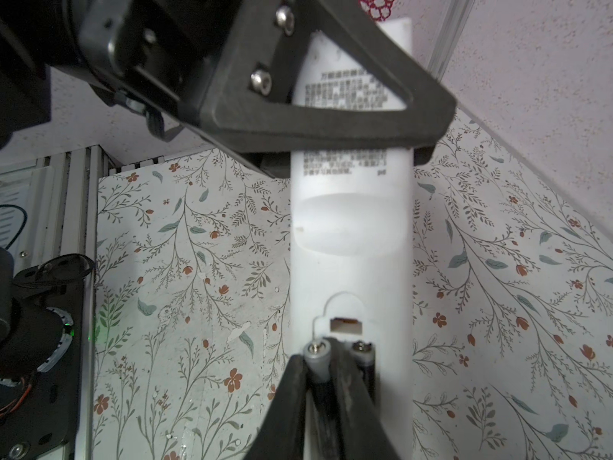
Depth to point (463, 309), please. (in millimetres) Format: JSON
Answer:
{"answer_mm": 319}
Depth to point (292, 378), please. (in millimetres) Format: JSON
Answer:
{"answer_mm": 80}
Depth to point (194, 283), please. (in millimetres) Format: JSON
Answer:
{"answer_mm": 340}
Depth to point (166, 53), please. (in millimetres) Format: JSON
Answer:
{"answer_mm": 84}
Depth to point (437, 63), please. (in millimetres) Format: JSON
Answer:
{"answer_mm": 590}
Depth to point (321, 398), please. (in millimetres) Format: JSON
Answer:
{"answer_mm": 85}
